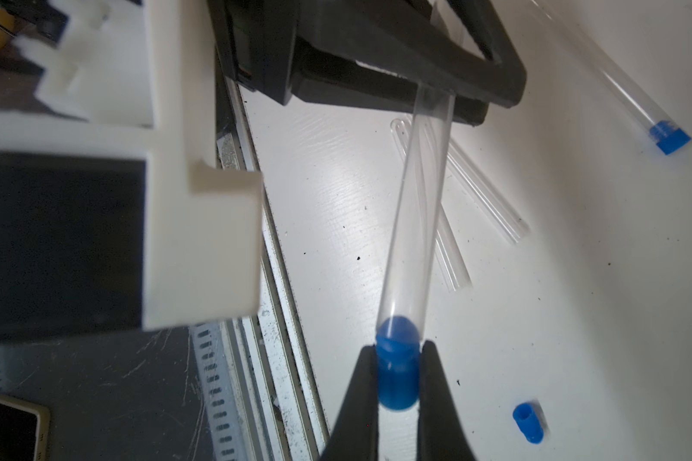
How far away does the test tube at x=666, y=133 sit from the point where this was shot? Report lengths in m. 0.206 m
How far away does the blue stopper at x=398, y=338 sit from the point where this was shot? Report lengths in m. 0.086 m
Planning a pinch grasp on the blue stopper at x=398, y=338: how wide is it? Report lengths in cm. 1.2 cm
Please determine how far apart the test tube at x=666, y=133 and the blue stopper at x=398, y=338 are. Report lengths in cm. 24.2 cm
